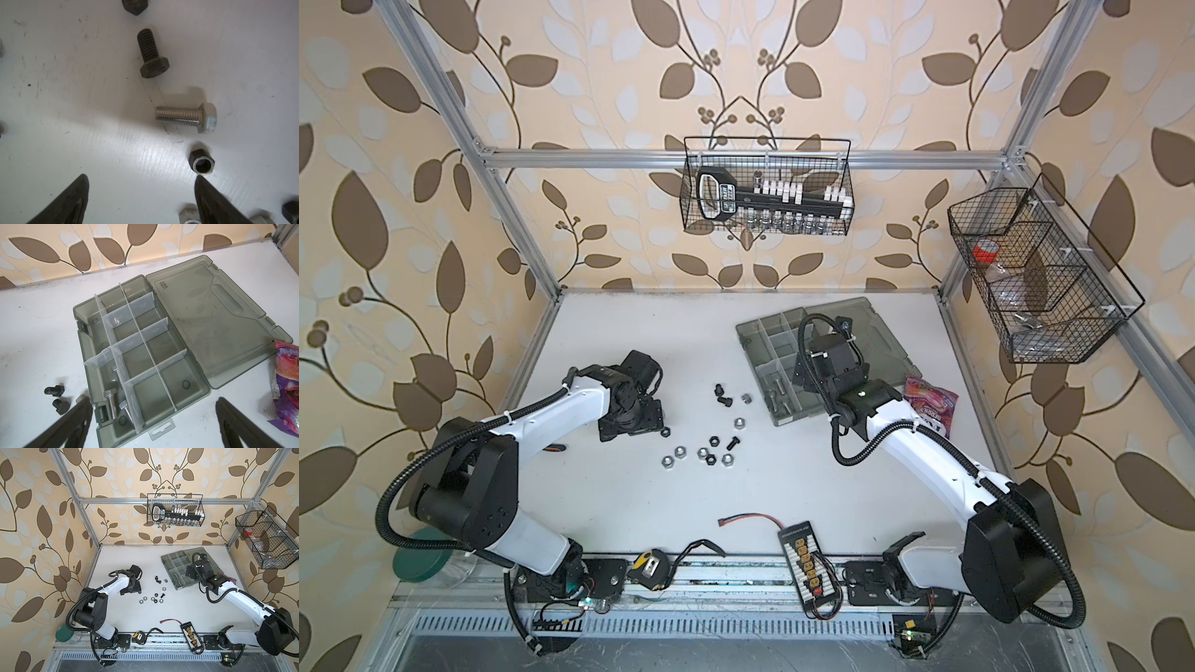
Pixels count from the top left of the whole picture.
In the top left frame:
Q1. In the photo, does the black nut at 202,164 appear to the left of the hand?
A1. nope

Q2. How far should I advance the hand so its fingertips are level with the black nut at 202,164? Measure in inches. Use a full sentence.
A2. The approach-axis offset between the TCP and the black nut at 202,164 is 1.1in.

Q3. Check: the silver screw at 186,118 lies to the left of the end effector?
A3. nope

Q4. How far is the black screw at 152,54 from the end effector fingertips? Measure in inches. Use a full sentence.
A4. The straight-line distance between the gripper tips and the black screw at 152,54 is 3.7in.

Q5. Robot, how far forward along the gripper's axis is the silver screw at 186,118 from your fingertips? Measure in inches. Use a full sentence.
A5. The gripper's remaining advance to be level with the silver screw at 186,118 is 1.3in.

Q6. Do the fingers need to come up or go down in the wrist cam's view to aim at the silver screw at 186,118? Use a full sentence.
A6. In this camera frame, the fingers aim at the silver screw at 186,118 once they move up.

